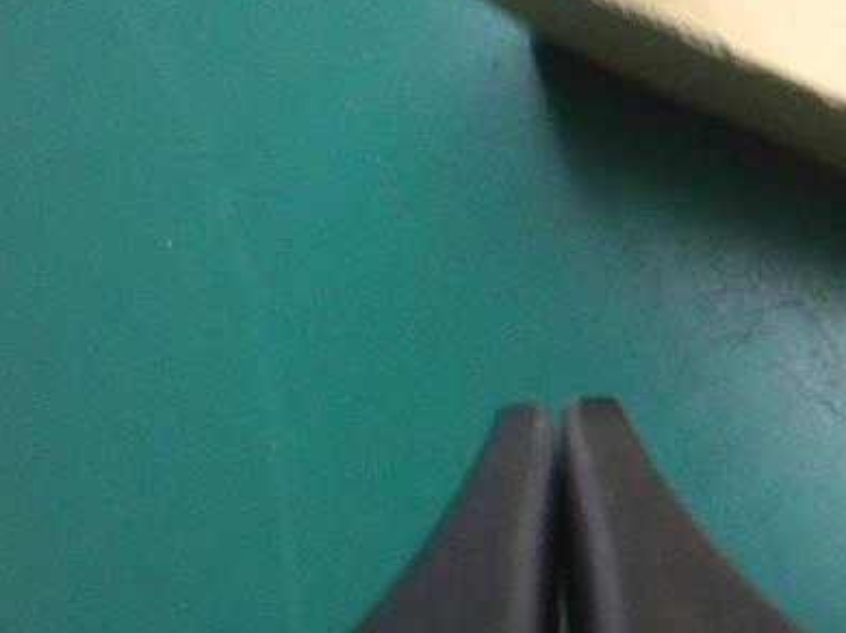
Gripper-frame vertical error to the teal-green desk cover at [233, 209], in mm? For the arm to point straight at the teal-green desk cover at [233, 209], its up/down shift in the gripper frame is 83 millimetres down.
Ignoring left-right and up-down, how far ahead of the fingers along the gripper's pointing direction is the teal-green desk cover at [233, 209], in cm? 29.9 centimetres more.
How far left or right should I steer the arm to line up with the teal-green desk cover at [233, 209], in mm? Roughly 123 millimetres left for the teal-green desk cover at [233, 209].
